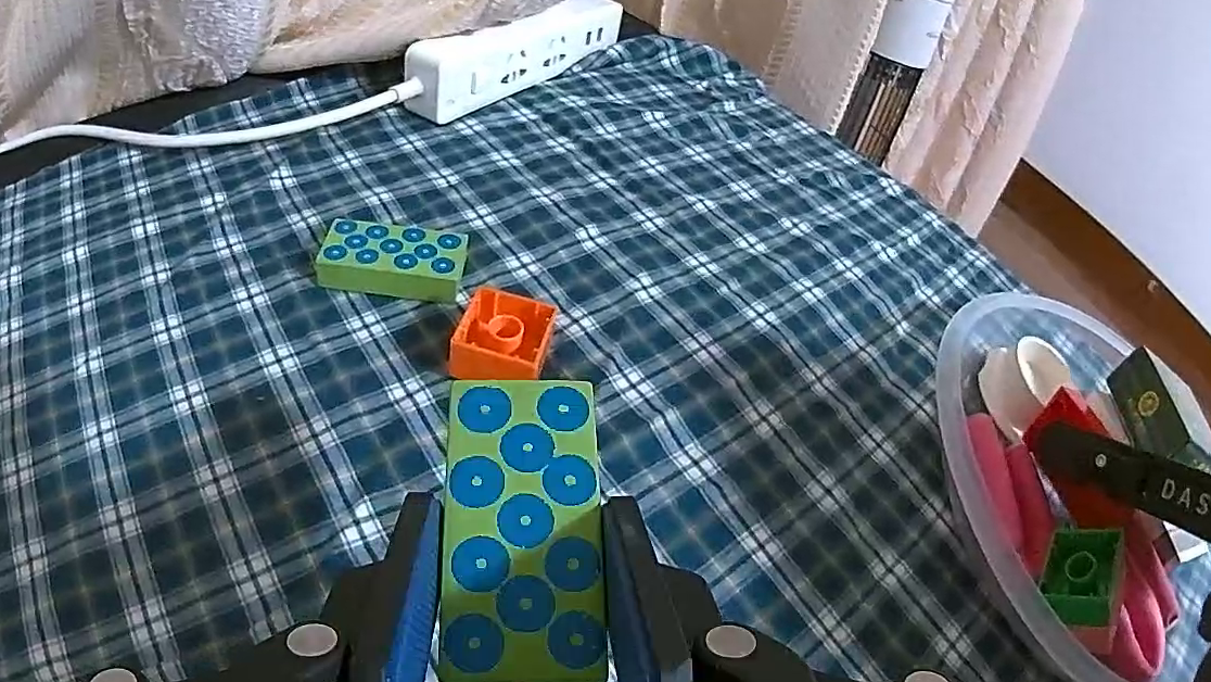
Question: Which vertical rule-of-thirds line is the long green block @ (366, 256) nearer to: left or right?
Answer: left

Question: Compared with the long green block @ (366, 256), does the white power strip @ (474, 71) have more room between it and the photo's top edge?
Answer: no

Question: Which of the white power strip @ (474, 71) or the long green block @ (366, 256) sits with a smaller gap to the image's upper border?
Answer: the white power strip

